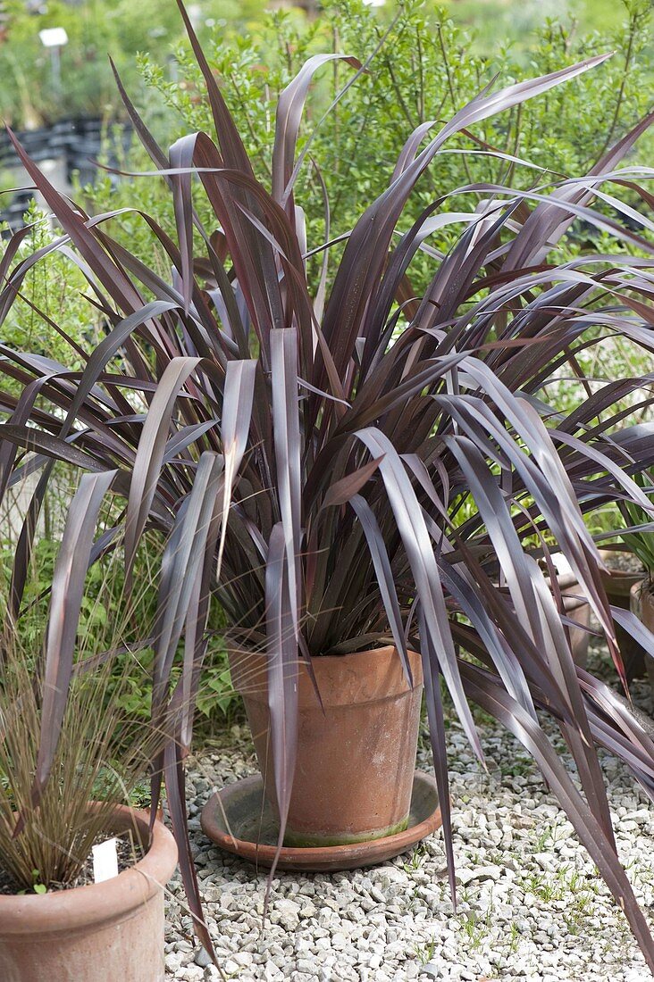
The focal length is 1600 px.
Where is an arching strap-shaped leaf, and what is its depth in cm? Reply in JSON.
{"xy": [280, 680], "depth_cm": 213.3}
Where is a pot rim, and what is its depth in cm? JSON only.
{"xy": [328, 679], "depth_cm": 252.5}
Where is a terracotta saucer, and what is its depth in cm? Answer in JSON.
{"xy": [260, 830], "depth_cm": 266.5}
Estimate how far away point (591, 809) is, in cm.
226.2
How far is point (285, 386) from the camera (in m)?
2.219
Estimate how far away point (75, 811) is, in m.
2.237
